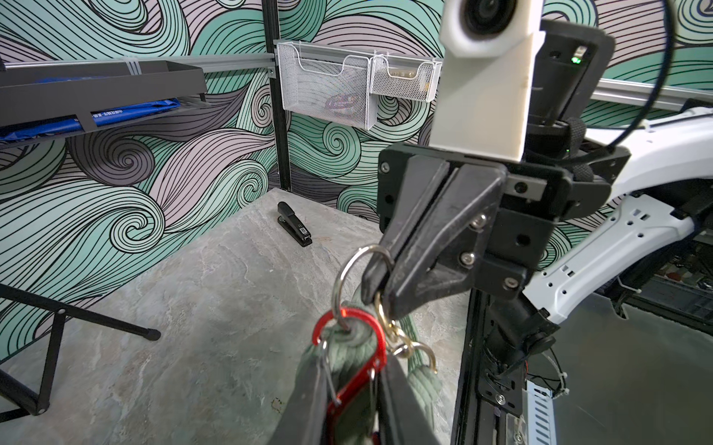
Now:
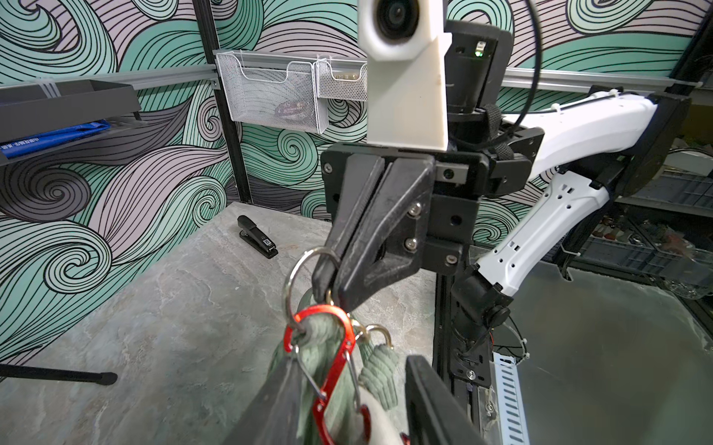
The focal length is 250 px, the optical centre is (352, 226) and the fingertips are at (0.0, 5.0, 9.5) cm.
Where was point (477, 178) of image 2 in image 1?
[556, 196]
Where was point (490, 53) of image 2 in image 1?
[587, 60]
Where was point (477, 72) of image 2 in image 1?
[567, 80]
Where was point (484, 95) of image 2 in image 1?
[569, 107]
